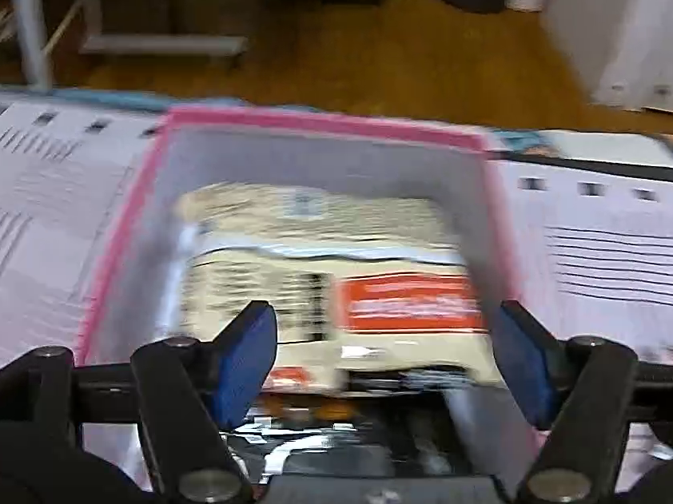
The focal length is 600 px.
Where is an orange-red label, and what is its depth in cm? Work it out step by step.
Pixel: (401, 302)
Edges: (339, 302), (476, 302)
Span in the image = 476 - 339 = 137 px
Actual span ≈ 6.8 cm
Distance = focal length · actual span / span in the image = 600 · 6.8 / 137 = 29.8 cm
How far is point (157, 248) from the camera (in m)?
0.336
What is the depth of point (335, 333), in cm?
26.3
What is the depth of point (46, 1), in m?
1.123
